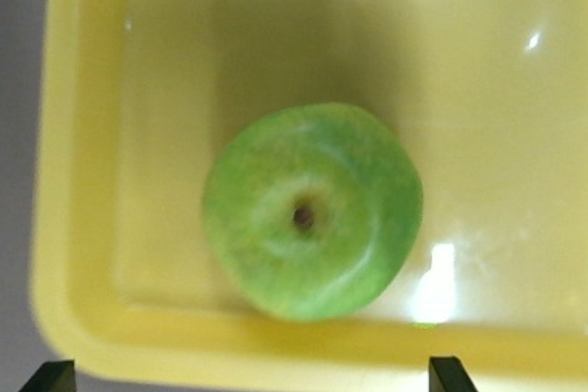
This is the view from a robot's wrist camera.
### narrower than 7.1 inches, the green apple at pixel column 314, row 192? Format: JSON
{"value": true}

### what depth is the green apple at pixel column 314, row 192 at
(in inches) Format: JSON
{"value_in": 7.6}

